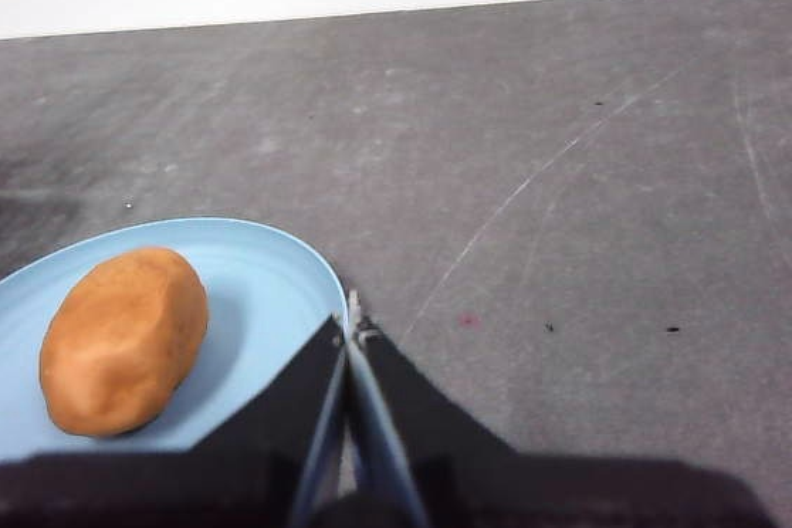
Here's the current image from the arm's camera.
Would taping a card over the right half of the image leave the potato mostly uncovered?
Yes.
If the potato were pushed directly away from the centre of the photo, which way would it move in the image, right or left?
Left.
